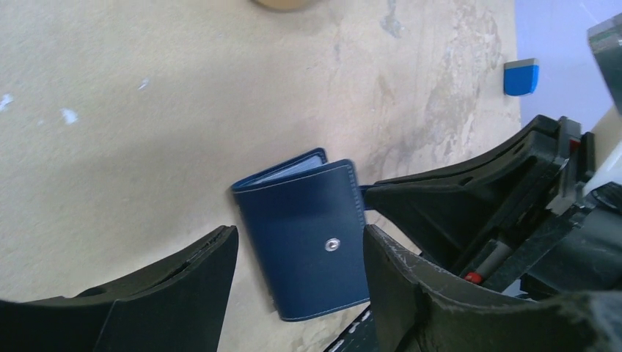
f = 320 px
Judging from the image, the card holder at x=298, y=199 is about eleven centimetres long.
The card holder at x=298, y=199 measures seven centimetres across.
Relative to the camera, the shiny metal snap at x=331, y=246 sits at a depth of twenty centimetres.
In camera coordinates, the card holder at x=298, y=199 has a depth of nineteen centimetres.
